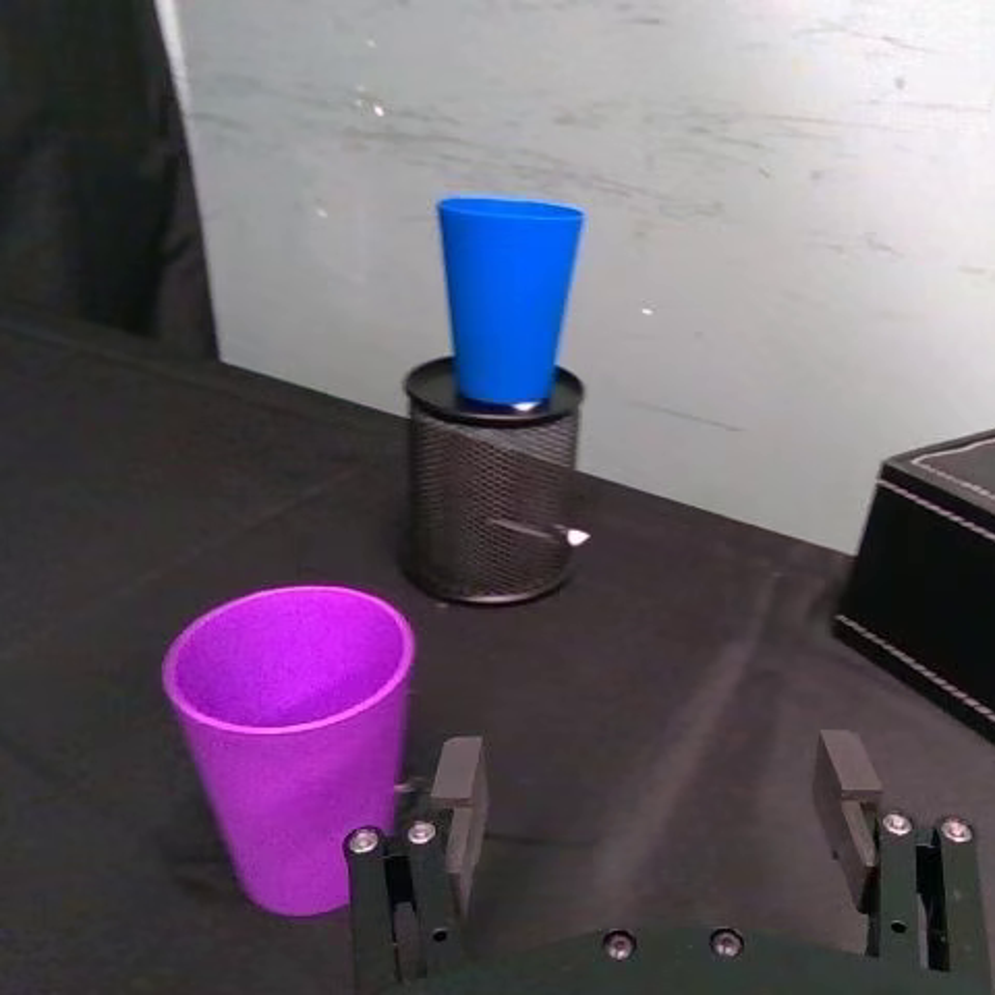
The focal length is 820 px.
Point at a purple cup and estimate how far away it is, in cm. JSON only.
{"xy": [287, 683], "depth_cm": 26.0}
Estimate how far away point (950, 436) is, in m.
0.677
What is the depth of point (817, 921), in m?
0.255
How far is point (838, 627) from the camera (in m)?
0.393
